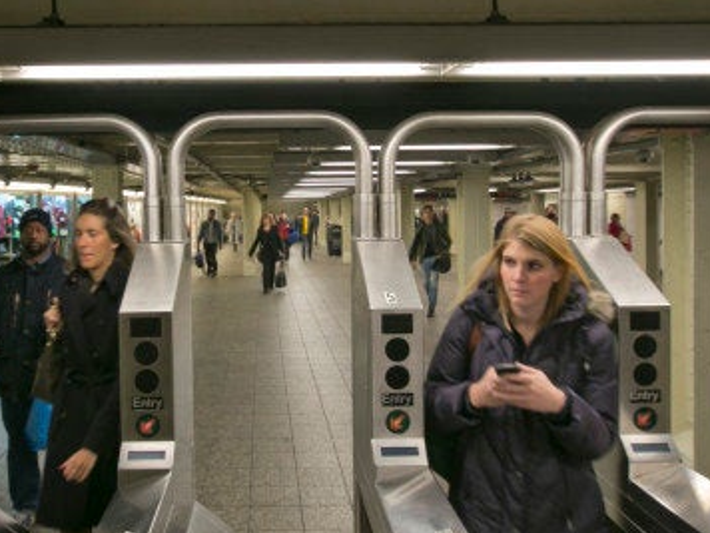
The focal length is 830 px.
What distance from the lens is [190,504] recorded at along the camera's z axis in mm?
2727

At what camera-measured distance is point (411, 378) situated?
8.15 ft

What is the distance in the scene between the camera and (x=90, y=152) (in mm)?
5843

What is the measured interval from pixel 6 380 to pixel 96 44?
199 centimetres

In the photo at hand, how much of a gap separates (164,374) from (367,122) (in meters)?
1.68

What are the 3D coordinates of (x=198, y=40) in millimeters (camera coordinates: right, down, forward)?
(-475, -683, 2501)

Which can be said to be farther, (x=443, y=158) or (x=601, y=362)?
(x=443, y=158)

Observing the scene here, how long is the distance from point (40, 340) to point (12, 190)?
8120 millimetres

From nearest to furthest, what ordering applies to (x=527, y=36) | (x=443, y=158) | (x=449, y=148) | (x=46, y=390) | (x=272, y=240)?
(x=527, y=36)
(x=46, y=390)
(x=449, y=148)
(x=443, y=158)
(x=272, y=240)

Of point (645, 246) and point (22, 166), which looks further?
point (645, 246)

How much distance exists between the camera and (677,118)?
3.09m

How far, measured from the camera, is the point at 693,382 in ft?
16.7

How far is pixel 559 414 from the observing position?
80.7 inches

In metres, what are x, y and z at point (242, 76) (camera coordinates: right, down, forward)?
(-0.40, -0.67, 2.92)

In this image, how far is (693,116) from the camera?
3080mm

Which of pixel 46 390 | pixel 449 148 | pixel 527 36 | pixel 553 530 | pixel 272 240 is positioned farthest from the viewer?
pixel 272 240

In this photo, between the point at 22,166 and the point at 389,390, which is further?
the point at 22,166

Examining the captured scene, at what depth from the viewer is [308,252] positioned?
1136 inches

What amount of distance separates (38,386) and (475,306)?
6.31 ft

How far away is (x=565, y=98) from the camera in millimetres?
3623

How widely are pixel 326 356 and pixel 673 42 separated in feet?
21.1

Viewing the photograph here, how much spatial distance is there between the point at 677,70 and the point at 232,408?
14.9 ft

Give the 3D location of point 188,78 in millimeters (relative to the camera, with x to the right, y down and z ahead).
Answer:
(-605, -680, 2991)
